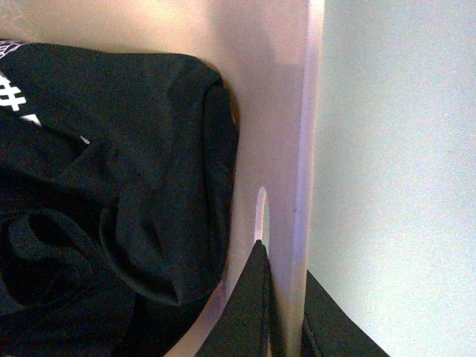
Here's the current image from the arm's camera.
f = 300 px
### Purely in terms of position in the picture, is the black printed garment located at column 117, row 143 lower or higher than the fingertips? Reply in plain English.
In the picture, the black printed garment located at column 117, row 143 appears higher than the fingertips.

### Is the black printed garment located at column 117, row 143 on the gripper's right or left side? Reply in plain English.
For the black printed garment located at column 117, row 143, it's left.

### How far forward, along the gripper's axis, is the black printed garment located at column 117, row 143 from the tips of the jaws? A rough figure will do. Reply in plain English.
Looks like 13 centimetres.

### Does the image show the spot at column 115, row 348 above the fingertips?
No.

